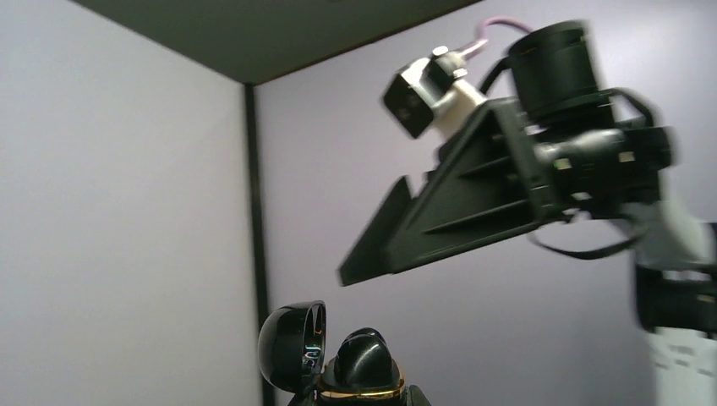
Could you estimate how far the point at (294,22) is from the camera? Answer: The camera is 34.1 inches from the point at (294,22).
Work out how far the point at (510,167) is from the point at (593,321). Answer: Roughly 23.4 inches.
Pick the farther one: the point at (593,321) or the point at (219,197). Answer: The point at (219,197), it's more distant.
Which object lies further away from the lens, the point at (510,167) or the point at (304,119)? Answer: The point at (304,119) is farther.
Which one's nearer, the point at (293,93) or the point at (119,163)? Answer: It looks like the point at (119,163) is nearer.
